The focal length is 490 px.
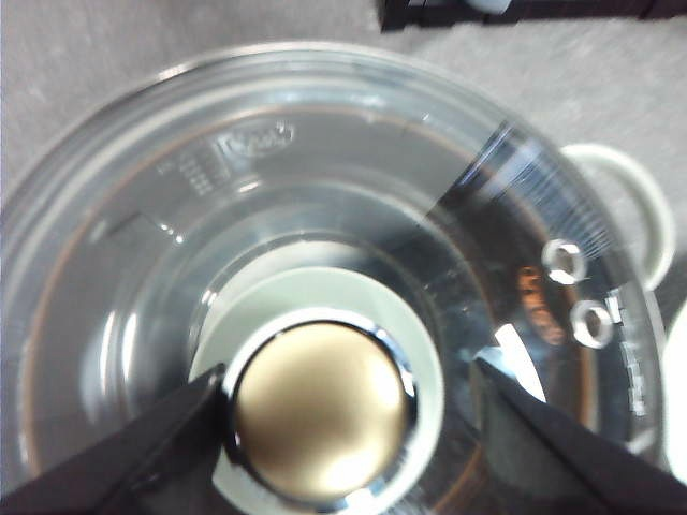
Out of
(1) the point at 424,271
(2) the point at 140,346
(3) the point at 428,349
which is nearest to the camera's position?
(3) the point at 428,349

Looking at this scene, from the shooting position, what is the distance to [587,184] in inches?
7.31

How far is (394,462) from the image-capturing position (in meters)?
0.11

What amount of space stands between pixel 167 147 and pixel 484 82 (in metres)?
0.24

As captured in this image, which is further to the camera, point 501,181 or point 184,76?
point 501,181

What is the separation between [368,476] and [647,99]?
35.1 centimetres

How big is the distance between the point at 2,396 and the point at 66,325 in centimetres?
3.1

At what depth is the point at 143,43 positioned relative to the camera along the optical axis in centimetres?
32.0

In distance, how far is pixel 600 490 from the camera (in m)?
0.07

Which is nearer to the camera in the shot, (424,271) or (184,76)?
(184,76)

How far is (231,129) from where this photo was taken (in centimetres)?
18.6

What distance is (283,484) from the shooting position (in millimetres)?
107

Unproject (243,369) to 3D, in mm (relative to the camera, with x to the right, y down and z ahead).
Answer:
(-26, 26, 111)

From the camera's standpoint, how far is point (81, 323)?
192mm

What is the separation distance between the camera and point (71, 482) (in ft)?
0.23

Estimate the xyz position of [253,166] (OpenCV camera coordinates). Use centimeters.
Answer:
(-4.3, -3.8, 20.3)

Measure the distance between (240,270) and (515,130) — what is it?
0.498 feet

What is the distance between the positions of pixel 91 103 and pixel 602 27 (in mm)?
354

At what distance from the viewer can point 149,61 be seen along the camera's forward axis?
318 millimetres

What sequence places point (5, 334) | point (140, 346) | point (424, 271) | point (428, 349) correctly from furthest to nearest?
point (424, 271) → point (140, 346) → point (5, 334) → point (428, 349)

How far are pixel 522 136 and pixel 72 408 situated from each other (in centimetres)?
20.1

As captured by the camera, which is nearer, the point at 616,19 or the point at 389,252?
the point at 389,252

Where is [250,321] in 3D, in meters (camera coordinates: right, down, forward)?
(-0.028, 0.017, 0.128)
